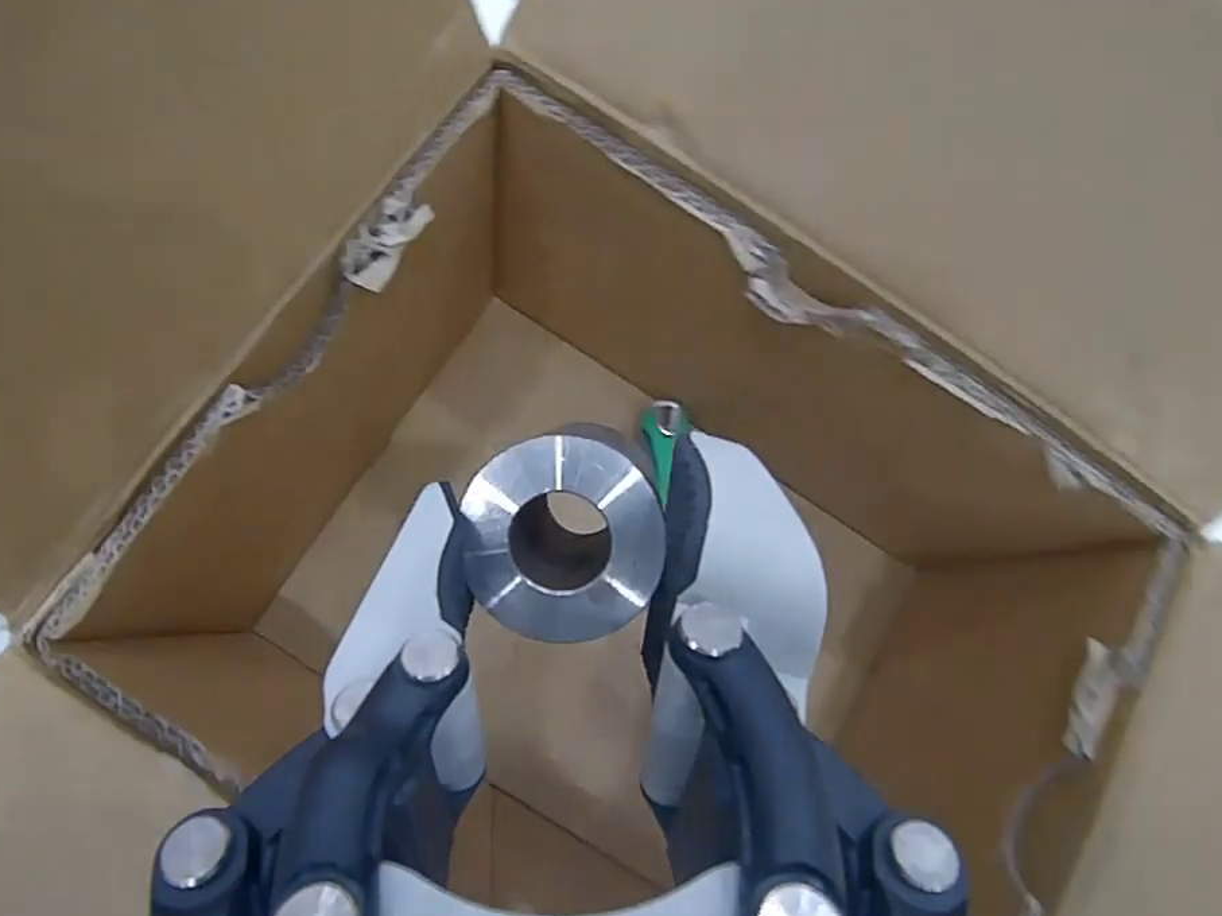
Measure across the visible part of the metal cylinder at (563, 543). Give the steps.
Physical size: about 3.7 cm
Edge pixels: (531, 438), (592, 639)
Size in pixels = sqrt((592 - 531)^2 + (639 - 438)^2) = 210 px
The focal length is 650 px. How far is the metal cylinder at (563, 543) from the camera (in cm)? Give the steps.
Distance = focal length * physical size / size in pixels = 650 * 3.7 / 210 = 11.5 cm
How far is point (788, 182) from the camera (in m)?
0.211
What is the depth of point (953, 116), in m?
0.190
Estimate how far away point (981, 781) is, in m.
0.232
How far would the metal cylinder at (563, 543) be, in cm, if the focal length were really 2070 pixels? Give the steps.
Distance = focal length * physical size / size in pixels = 2070 * 3.7 / 210 = 36.5 cm
